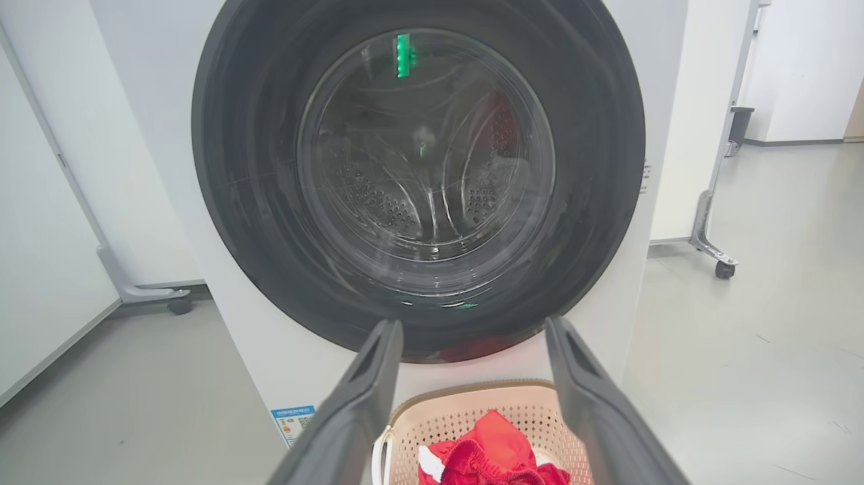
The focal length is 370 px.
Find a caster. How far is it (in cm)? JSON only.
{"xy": [722, 269], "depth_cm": 103.4}
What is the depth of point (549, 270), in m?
0.44
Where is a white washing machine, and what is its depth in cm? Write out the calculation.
Position in the image: (401, 141)
Endpoints: (176, 209), (652, 209)
Size in the image = 652 - 176 = 476 px
Physical size ≈ 53.5 cm
Distance = focal length × physical size / size in the image = 370 × 53.5 / 476 = 41.6 cm
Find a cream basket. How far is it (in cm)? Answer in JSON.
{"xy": [434, 418], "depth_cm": 52.8}
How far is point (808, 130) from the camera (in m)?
2.63
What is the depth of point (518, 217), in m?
0.47
